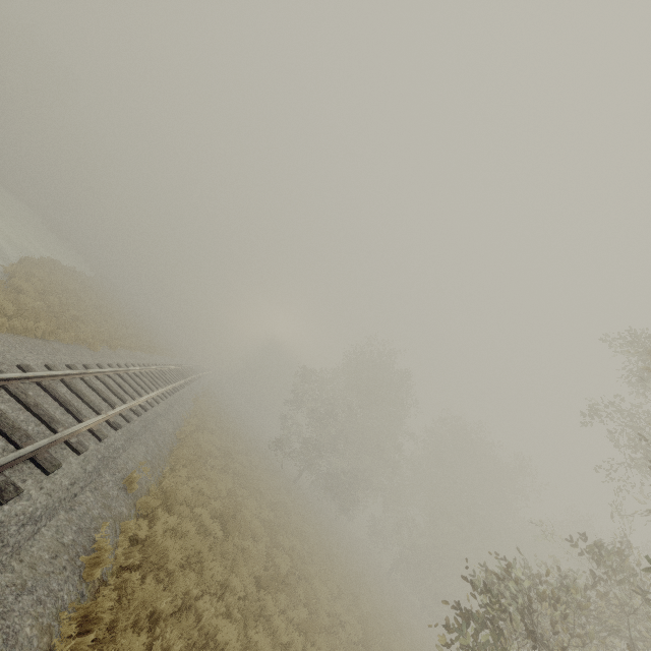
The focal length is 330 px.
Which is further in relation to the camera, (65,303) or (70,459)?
(65,303)

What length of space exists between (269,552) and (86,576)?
26.5ft

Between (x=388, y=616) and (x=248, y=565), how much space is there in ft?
49.2

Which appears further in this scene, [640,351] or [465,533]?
[465,533]

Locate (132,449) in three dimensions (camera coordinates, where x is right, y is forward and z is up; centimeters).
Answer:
(-544, 918, -349)

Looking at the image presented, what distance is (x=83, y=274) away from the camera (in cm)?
3122

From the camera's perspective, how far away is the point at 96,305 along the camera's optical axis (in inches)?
966

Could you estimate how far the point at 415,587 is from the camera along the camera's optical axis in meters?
32.3

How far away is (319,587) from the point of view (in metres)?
12.6

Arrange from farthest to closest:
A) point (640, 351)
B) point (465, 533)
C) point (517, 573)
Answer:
point (465, 533), point (640, 351), point (517, 573)

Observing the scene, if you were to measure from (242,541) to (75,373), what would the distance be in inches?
293

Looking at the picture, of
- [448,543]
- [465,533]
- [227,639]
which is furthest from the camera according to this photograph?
[448,543]

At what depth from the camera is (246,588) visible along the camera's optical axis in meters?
8.73

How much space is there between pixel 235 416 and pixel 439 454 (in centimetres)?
2382

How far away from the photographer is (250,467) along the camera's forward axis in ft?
70.8

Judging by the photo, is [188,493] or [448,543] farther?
[448,543]

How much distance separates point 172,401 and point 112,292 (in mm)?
32066

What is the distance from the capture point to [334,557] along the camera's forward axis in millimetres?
20297

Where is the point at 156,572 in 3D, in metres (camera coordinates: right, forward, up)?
(-3.32, 6.38, -4.84)
